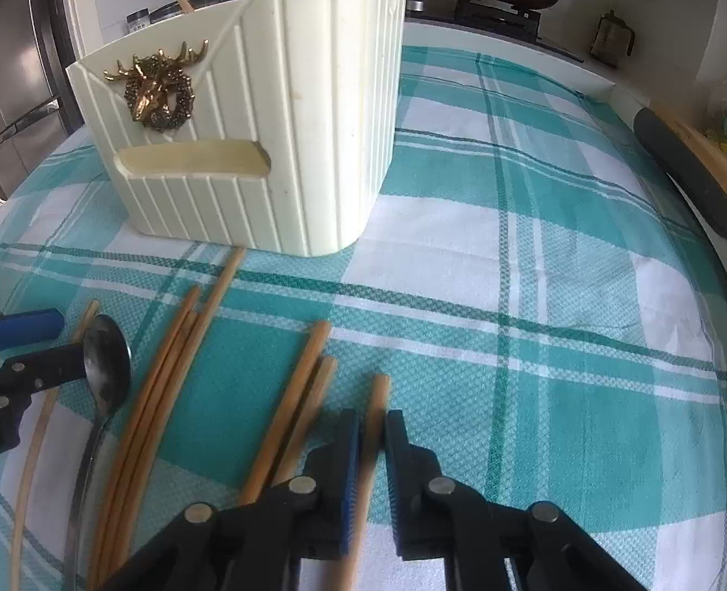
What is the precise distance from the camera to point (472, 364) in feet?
0.44

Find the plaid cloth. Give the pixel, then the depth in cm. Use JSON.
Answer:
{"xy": [540, 279], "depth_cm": 16.3}

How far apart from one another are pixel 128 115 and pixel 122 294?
0.10 metres

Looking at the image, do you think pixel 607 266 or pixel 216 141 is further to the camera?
pixel 607 266

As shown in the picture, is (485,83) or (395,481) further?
(485,83)

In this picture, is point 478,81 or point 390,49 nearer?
point 390,49

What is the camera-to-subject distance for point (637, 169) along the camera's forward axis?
0.883 feet

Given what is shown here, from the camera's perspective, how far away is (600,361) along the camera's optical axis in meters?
0.14

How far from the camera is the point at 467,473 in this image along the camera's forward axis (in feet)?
0.36

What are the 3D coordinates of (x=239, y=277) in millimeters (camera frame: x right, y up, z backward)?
(-61, 10, -160)

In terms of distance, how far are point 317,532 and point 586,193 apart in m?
0.28

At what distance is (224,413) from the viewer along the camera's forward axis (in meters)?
0.12

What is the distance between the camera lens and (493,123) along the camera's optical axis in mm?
274

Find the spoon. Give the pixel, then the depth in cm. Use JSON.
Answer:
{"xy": [105, 362], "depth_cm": 11.4}

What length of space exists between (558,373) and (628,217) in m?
0.18

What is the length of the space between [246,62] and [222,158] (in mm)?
48

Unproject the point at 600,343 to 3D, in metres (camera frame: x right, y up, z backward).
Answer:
(0.121, -0.021, -0.140)

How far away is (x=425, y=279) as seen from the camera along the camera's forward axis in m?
0.16

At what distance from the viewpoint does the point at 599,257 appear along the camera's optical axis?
0.573 feet
